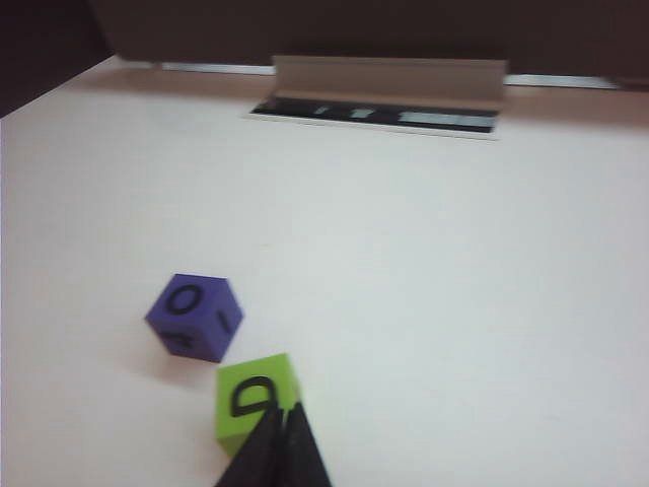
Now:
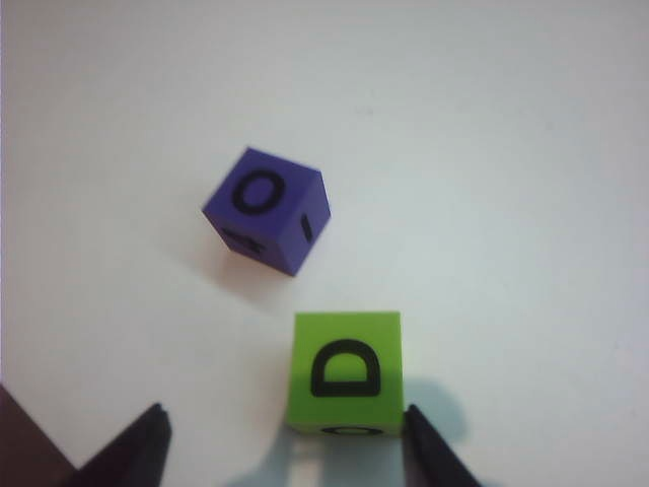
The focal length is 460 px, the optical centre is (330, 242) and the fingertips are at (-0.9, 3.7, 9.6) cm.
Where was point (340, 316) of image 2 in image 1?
[247, 363]
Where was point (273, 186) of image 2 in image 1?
[195, 293]
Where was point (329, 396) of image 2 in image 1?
[243, 414]
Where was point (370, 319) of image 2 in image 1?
[267, 361]
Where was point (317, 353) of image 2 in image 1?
[233, 390]
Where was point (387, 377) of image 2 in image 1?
[282, 393]
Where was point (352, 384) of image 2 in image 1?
[258, 403]
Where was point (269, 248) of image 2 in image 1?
[196, 337]
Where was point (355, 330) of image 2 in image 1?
[257, 370]
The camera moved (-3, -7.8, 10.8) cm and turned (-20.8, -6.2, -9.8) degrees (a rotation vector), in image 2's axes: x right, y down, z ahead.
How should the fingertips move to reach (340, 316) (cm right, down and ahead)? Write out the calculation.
In image 1: (247, 363)
Lens distortion: small
Without the rotation = (247, 363) rotated by (20.8, 6.2, 9.8) degrees = (295, 182)
Disparity in y = 182 - 316 = -134 px
Pixels from centre = 182 - 242 = -60 px
Depth = (focal length · move down - pixels from centre · move ahead) / disparity = (460 · (-7.8) - (-60) · 10.8) / (-134) = (-3588 - (-648)) / (-134) = -2940 / (-134) = 21.9 cm
Right of the camera = (x - centre x) · depth / focal length = (340 - 330) · 21.9 / 460 = 0.5 cm
Down from the camera = (y - centre y) · depth / focal length = (316 - 242) · 21.9 / 460 = 3.5 cm
Offset = (right, down, depth) - fingertips = (0.5, 3.5, 21.9) - (-0.9, 3.7, 9.6) = (1.4, -0.2, 12.3) cm
Is that point where the fingertips would close? no
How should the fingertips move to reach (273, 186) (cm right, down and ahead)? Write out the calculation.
In image 1: (195, 293)
Lens distortion: small
Without the rotation = (195, 293) rotated by (20.8, 6.2, 9.8) degrees = (252, 105)
Disparity in y = 105 - 186 = -81 px
Pixels from centre = 105 - 242 = -137 px
Depth = (focal length · move down - pixels from centre · move ahead) / disparity = (460 · (-7.8) - (-137) · 10.8) / (-81) = (-3588 - (-1479.6)) / (-81) = -2108.4 / (-81) = 26.0 cm
Right of the camera = (x - centre x) · depth / focal length = (273 - 330) · 26.0 / 460 = -3.2 cm
Down from the camera = (y - centre y) · depth / focal length = (186 - 242) · 26.0 / 460 = -3.2 cm
Offset = (right, down, depth) - fingertips = (-3.2, -3.2, 26.0) - (-0.9, 3.7, 9.6) = (-2.3, -6.9, 16.4) cm
Is that point where the fingertips would close? no
